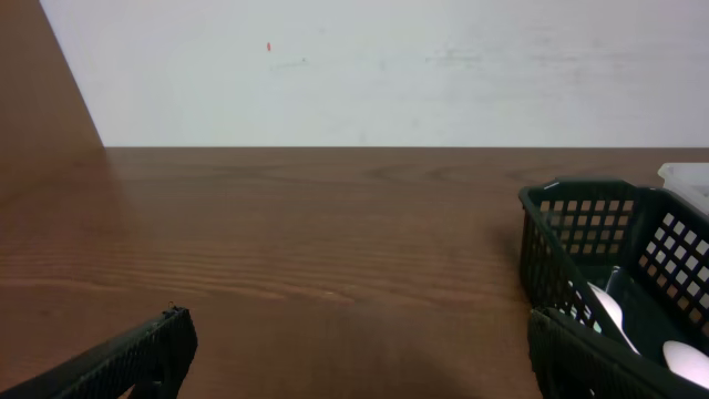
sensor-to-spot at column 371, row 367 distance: 26.8 centimeters
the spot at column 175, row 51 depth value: 57.4 centimeters
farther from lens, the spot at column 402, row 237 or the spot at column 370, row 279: The spot at column 402, row 237
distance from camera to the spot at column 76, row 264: 38.4 centimeters
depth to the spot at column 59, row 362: 28.1 centimeters
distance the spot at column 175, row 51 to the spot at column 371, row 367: 56.4 centimeters
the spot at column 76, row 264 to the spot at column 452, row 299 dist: 39.3 centimeters
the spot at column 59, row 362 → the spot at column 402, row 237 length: 32.3 centimeters
